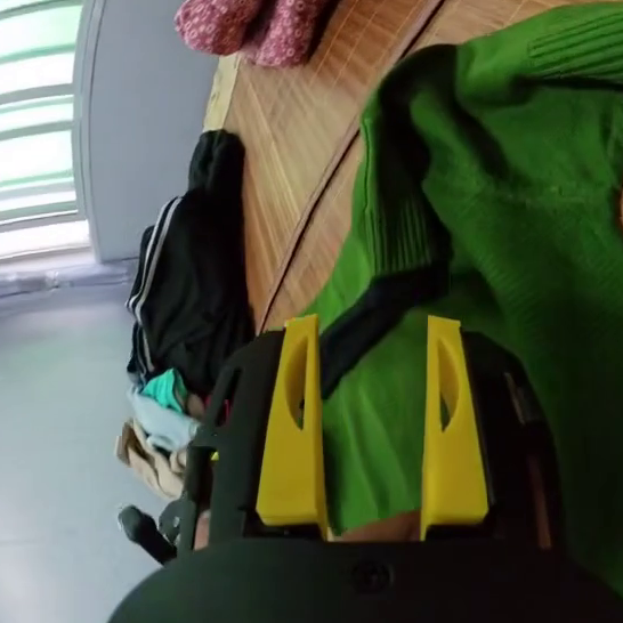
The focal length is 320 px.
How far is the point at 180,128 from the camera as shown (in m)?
1.837

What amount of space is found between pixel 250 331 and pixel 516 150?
0.637 metres

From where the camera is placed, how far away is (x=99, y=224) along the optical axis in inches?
90.20

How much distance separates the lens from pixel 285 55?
16.13 inches

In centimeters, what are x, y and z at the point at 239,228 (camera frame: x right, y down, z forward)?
(-18.0, -20.1, 76.6)

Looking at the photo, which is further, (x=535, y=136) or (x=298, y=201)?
(x=298, y=201)

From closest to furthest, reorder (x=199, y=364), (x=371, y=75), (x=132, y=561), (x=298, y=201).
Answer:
(x=371, y=75) → (x=298, y=201) → (x=199, y=364) → (x=132, y=561)

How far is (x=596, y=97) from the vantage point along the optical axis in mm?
118

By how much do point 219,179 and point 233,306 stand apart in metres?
0.304

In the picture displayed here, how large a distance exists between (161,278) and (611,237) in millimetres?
837

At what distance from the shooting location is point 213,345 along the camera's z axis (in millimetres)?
746

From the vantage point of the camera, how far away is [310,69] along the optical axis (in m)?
0.428

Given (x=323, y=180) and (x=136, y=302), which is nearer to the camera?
(x=323, y=180)

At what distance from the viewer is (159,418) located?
815mm

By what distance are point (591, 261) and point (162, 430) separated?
3.135 feet

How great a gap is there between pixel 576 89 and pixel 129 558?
8.659 feet

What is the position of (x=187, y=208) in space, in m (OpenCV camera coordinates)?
(-0.290, -0.236, 0.700)

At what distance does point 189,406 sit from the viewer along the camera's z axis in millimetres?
770

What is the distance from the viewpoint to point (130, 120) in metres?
1.664

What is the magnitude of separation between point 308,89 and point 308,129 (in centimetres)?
7.5

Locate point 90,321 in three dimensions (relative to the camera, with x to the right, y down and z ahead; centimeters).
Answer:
(-200.2, 5.2, 254.8)

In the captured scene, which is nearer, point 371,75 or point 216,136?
point 371,75

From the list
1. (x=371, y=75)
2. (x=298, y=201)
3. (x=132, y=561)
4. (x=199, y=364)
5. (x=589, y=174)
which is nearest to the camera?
(x=589, y=174)
